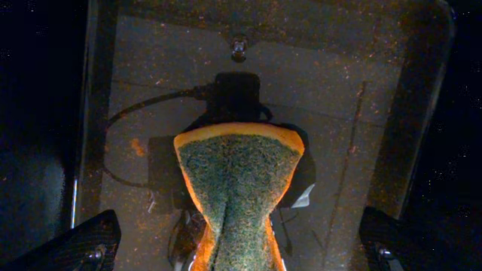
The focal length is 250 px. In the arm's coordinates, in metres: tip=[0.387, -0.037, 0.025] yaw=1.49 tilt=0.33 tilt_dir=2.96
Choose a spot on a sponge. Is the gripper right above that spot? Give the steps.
Sponge: at (237, 187)
Spot straight below the gripper: (239, 217)
Offset right in the picture ~ -0.001 m
Offset up in the picture ~ 0.012 m
Picture right, in the arm's axes = (cos(yaw), sin(yaw)) = (cos(1.49), sin(1.49)) = (0.081, 0.997)
Picture up, in the arm's axes = (-sin(yaw), cos(yaw)) = (-0.997, 0.081)
Move = offset right * picture right + offset up * picture up = -0.001 * (0.081, 0.997) + 0.012 * (-0.997, 0.081) = (-0.012, 0.000) m
Goal = tip + move = (0.387, -0.037) + (-0.012, 0.000) = (0.375, -0.037) m
Length of the move = sqrt((-0.012)**2 + 0.000**2) = 0.012 m
Lined up (within 0.02 m)? 0.012 < 0.02, so yes
